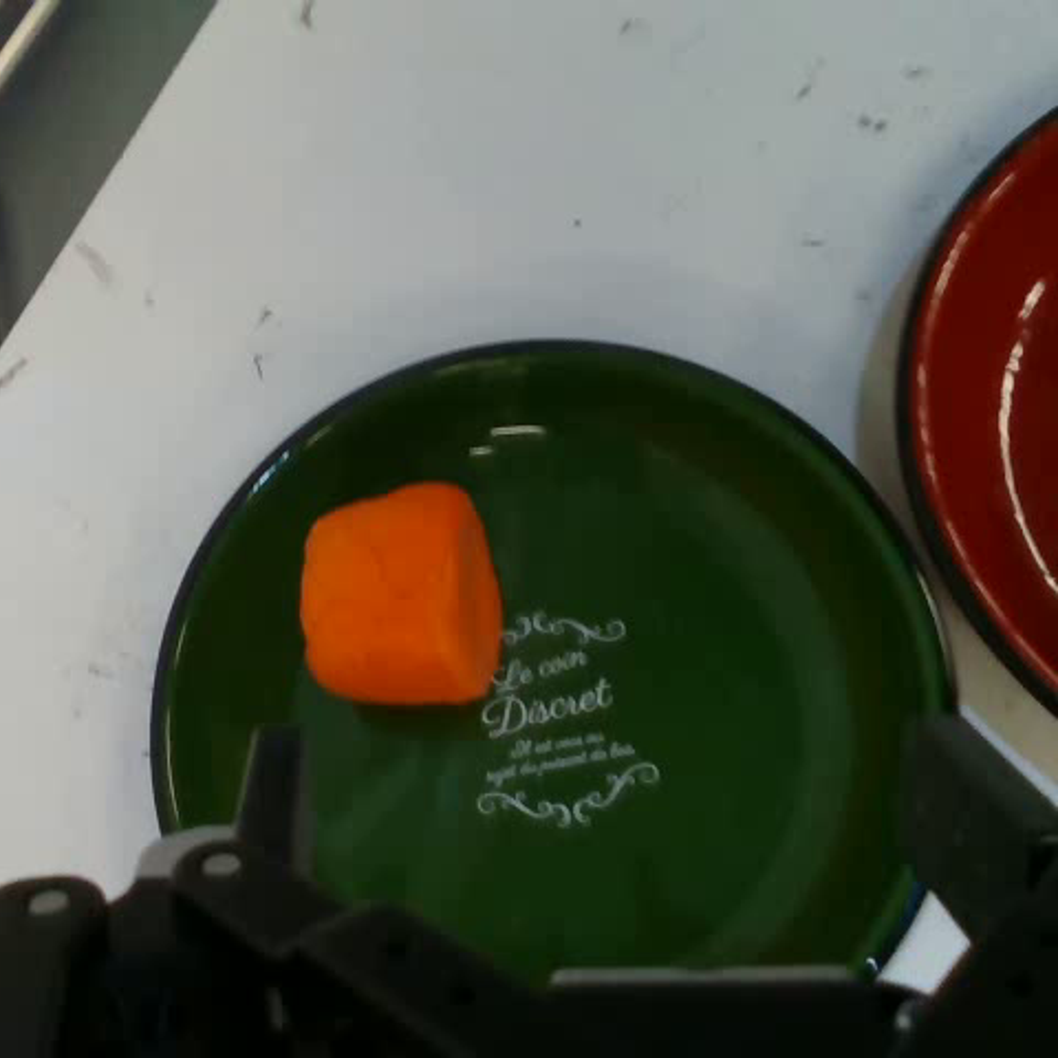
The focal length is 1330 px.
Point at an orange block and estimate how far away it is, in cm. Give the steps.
Position in the image: (404, 591)
Endpoints: (401, 488), (401, 704)
Span in pixels = 704 - 488 = 216 px
Physical span ≈ 6.3 cm
Depth = focal length × physical span / span in pixels = 1330 × 6.3 / 216 = 38.8 cm
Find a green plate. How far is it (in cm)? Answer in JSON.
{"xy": [748, 549], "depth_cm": 40.0}
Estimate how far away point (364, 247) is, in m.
0.483
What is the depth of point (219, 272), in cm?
49.3
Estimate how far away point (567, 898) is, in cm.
38.0
